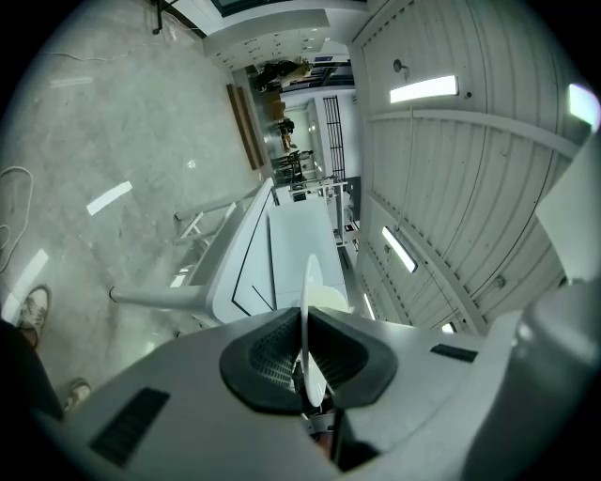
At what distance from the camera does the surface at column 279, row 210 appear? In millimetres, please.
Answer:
~590 millimetres.
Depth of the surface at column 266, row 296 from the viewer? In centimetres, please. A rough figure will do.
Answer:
~44 centimetres.
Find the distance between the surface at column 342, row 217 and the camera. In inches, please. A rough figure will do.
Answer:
~143 inches.
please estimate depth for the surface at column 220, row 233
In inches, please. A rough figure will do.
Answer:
~22 inches.
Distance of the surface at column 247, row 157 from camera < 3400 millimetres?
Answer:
Yep.
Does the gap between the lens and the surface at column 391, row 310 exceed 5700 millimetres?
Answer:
Nope.
